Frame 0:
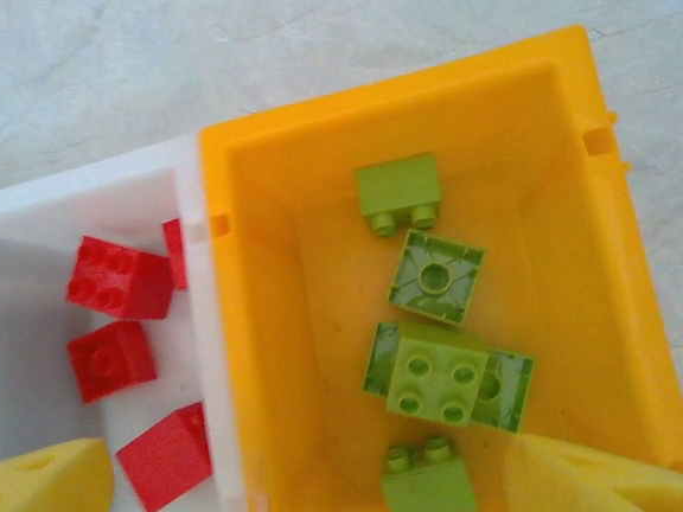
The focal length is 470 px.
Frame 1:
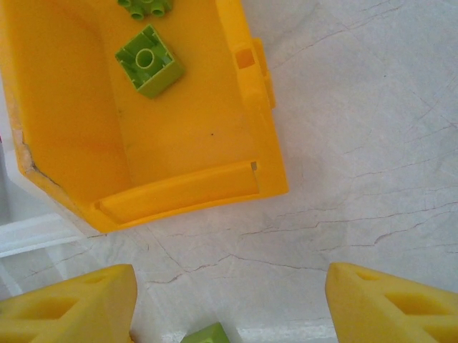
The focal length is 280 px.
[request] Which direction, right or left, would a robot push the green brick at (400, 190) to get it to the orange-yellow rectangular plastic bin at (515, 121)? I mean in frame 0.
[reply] Right.
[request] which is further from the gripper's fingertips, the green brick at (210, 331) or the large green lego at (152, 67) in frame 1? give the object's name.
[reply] The large green lego.
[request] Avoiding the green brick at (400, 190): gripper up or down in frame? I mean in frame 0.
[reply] Down.
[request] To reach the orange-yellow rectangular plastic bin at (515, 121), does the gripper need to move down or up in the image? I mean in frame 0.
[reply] Up.
